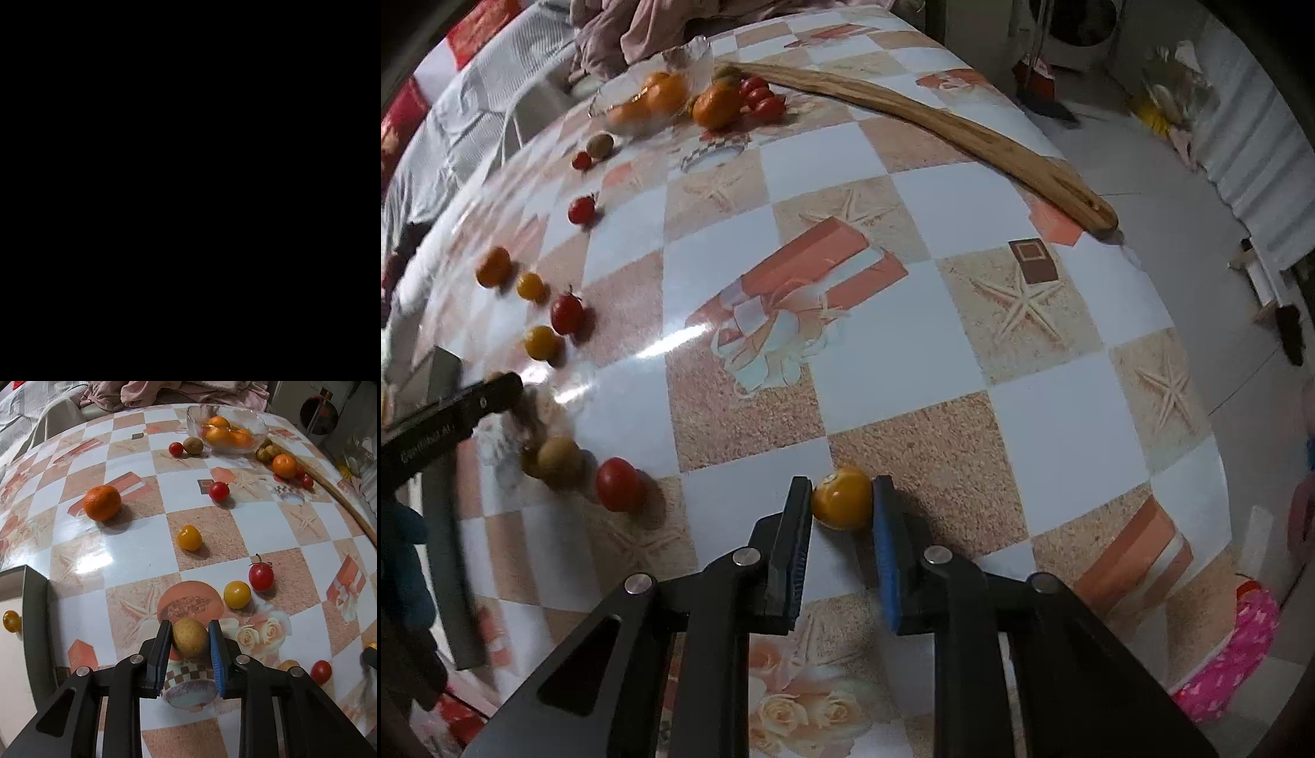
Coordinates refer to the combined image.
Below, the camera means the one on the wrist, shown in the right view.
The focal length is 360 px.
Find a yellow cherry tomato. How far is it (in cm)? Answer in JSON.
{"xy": [842, 497], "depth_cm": 10.8}
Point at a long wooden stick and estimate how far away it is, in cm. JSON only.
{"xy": [941, 125], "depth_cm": 16.3}
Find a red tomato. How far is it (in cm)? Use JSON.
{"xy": [618, 484], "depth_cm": 12.7}
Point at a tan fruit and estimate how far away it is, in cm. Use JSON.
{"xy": [560, 459], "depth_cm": 13.2}
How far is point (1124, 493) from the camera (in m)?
0.12
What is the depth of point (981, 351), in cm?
14.0
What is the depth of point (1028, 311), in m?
0.14
